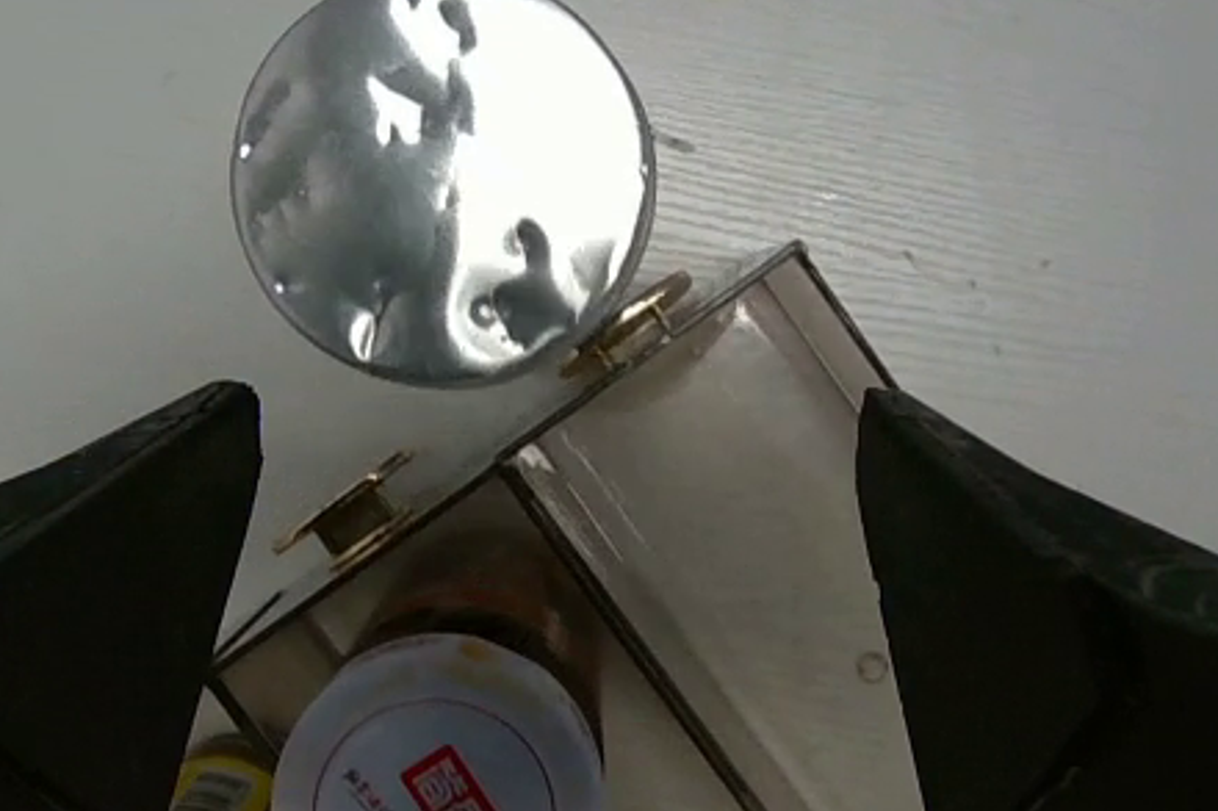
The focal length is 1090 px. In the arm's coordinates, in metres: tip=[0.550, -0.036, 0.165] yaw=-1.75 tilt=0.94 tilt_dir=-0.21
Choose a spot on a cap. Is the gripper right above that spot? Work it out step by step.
Cap: pixel (435, 784)
Spot straight below the gripper: (558, 380)
Offset right in the image ≈ -0.022 m
Offset up in the image ≈ -0.071 m
Image right, in the arm's axes = (cos(yaw), sin(yaw)) = (cos(-1.75), sin(-1.75)) = (-0.178, -0.984)
Image up, in the arm's axes = (-sin(yaw), cos(yaw)) = (0.984, -0.178)
Move = offset right × image right + offset up × image up = -0.022 × (-0.178, -0.984) + (-0.071) × (0.984, -0.178) = (-0.066, 0.034) m
Goal = tip + move = (0.550, -0.036) + (-0.066, 0.034) = (0.484, -0.002) m
Length of the move = √((-0.066)² + 0.034²) = 0.074 m
Lined up (within 0.02 m)? 0.074 ≥ 0.02, so no
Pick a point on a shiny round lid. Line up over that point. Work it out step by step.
Shiny round lid: pixel (441, 156)
Spot straight below the gripper: (558, 380)
Offset right in the image ≈ -0.014 m
Offset up in the image ≈ 0.034 m
Image right, in the arm's axes = (cos(yaw), sin(yaw)) = (cos(-1.75), sin(-1.75)) = (-0.178, -0.984)
Image up, in the arm's axes = (-sin(yaw), cos(yaw)) = (0.984, -0.178)
Move = offset right × image right + offset up × image up = -0.014 × (-0.178, -0.984) + 0.034 × (0.984, -0.178) = (0.036, 0.008) m
Goal = tip + move = (0.550, -0.036) + (0.036, 0.008) = (0.586, -0.028) m
Length of the move = √(0.036² + 0.008²) = 0.037 m
Already lined up (within 0.02 m)? 0.037 ≥ 0.02, so no
